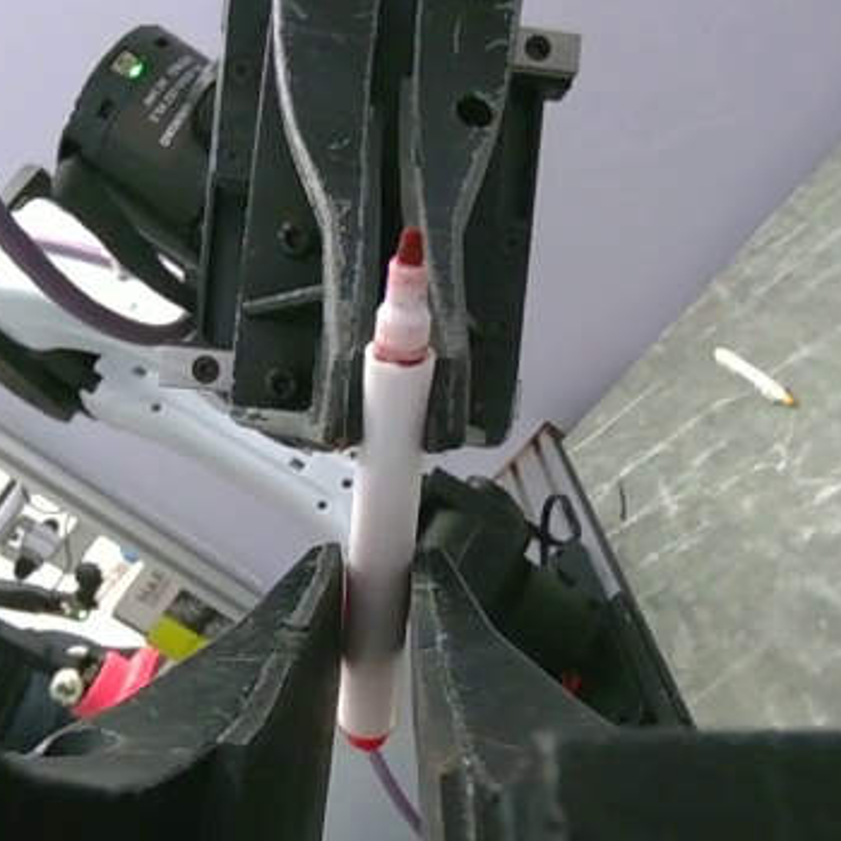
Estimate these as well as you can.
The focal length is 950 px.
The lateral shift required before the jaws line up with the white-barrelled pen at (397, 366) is 0.4 centimeters right.
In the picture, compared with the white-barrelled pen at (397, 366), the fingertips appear lower.
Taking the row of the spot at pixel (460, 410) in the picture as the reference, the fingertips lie below it.
